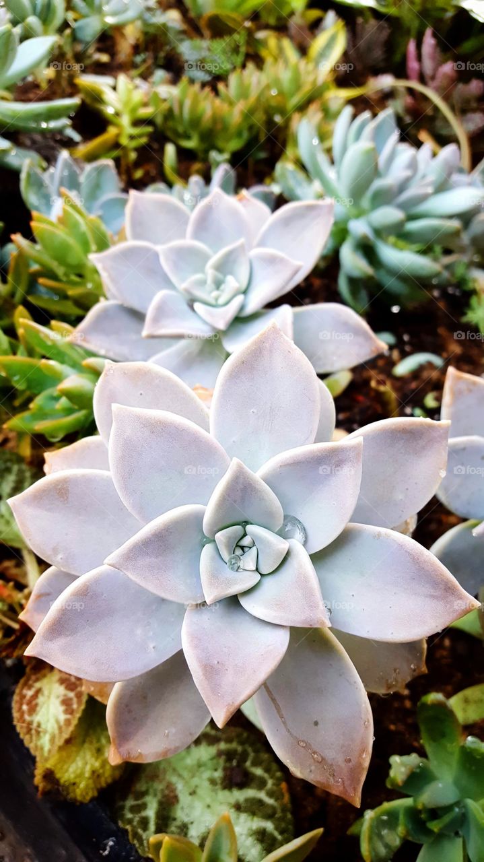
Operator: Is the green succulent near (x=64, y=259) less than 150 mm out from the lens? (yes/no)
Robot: no
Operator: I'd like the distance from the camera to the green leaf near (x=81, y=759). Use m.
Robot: Its depth is about 0.242 m.
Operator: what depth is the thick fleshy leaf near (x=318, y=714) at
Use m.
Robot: 0.210 m, roughly.
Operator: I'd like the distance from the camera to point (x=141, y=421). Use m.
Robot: Looks like 0.204 m.
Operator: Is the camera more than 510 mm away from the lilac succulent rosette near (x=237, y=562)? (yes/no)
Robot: no
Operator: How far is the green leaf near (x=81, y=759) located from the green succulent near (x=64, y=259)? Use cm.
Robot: They're about 19.2 cm apart.
